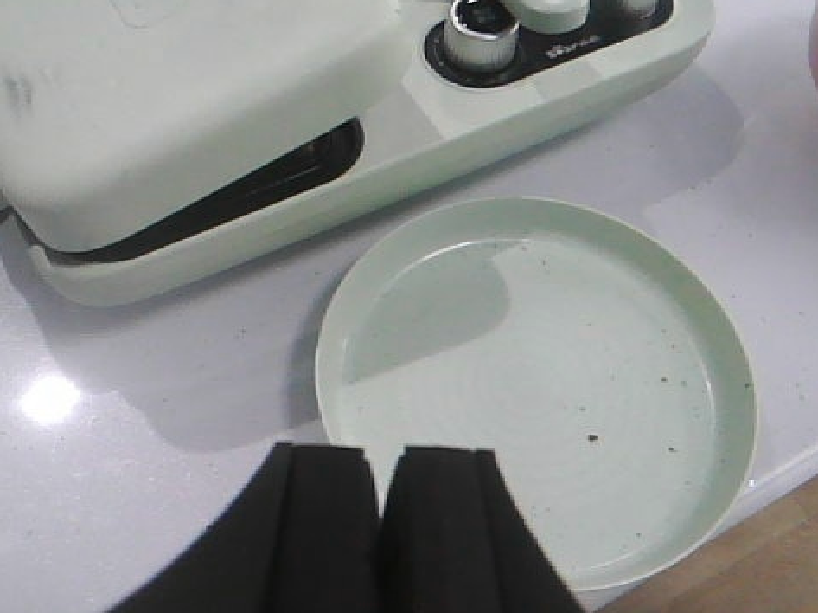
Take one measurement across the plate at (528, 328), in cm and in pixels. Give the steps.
True size ≈ 18.5 cm
Edge pixels: (345, 277), (744, 480)
Size in pixels = √((744 - 345)² + (480 - 277)²) = 448 px
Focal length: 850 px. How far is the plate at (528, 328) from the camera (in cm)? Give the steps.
Depth = focal length × true size / size in pixels = 850 × 18.5 / 448 = 35.1 cm
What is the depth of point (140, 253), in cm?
33.3
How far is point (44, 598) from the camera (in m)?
0.32
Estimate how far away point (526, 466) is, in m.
0.35
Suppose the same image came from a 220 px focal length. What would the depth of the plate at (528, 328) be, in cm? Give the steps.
Depth = focal length × true size / size in pixels = 220 × 18.5 / 448 = 9.1 cm
